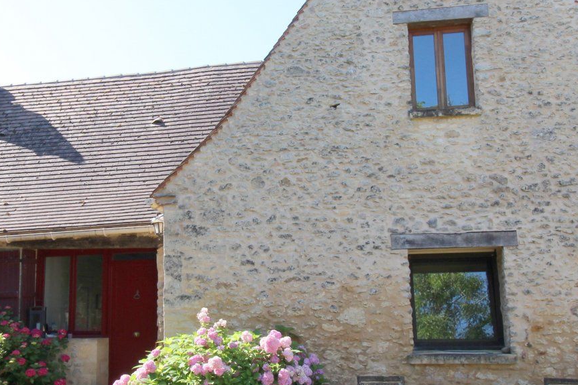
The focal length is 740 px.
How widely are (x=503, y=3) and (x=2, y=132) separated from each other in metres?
8.45

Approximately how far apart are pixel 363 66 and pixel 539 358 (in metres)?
3.79

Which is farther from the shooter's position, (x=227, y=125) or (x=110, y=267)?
(x=110, y=267)

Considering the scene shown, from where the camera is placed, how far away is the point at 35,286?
34.8 feet

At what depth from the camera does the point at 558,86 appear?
8.53 metres

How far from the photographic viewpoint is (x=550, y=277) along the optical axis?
820cm

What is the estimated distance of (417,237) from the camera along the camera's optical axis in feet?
27.6

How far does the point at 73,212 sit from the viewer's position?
1023 centimetres

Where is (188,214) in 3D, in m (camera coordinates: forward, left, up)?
(8.70, 1.21, -0.27)

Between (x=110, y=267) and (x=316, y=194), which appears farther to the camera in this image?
(x=110, y=267)

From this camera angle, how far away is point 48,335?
1035 centimetres

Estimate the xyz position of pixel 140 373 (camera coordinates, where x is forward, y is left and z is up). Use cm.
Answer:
(804, 164, -199)

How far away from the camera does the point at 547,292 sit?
322 inches

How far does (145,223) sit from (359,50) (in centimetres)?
354

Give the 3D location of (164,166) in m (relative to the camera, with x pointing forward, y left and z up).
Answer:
(11.03, 1.89, 0.39)

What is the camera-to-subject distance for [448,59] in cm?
885

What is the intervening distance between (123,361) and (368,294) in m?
4.21

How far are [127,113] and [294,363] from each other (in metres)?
6.35

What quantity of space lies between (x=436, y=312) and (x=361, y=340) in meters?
0.98

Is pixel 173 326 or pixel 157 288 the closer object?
pixel 173 326

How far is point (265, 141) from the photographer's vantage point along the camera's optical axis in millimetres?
8740
